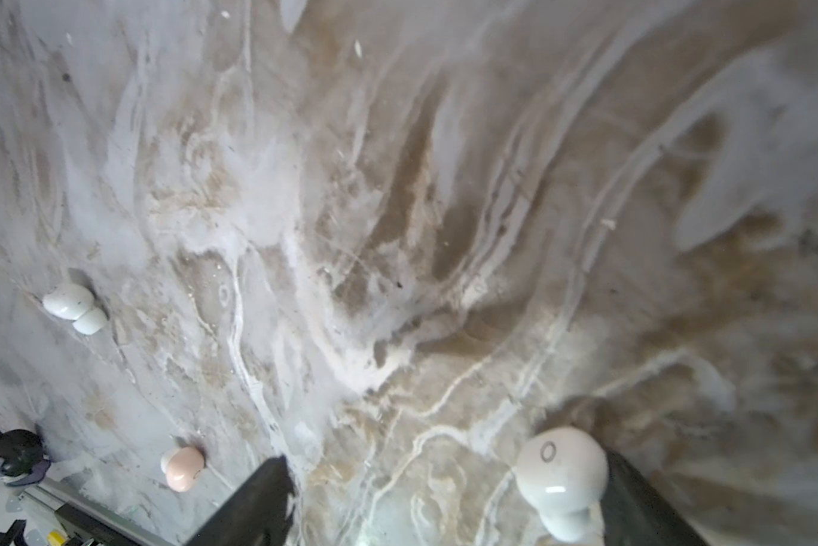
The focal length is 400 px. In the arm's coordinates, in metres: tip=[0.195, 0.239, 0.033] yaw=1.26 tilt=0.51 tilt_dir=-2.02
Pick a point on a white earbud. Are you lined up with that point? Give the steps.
White earbud: pixel (562, 464)
Where the gripper would land: (474, 420)
Error right in the picture: about 0.025 m
Error up in the picture: about 0.007 m (as if seen from straight overhead; perspective puts the point's pixel below the landing spot)
Picture right, in the arm's axes = (cos(yaw), sin(yaw)) = (cos(1.26), sin(1.26)) = (0.306, 0.952)
Picture up, in the arm's axes = (-sin(yaw), cos(yaw)) = (-0.952, 0.306)
Move = error right * picture right + error up * picture up = 0.025 * (0.306, 0.952) + 0.007 * (-0.952, 0.306) = (0.001, 0.026) m
Target = tip + move = (0.195, 0.239) + (0.001, 0.026) = (0.196, 0.265) m
Length of the move = sqrt(0.001^2 + 0.026^2) = 0.026 m
Lined up (within 0.02 m)? 0.026 >= 0.02, so no
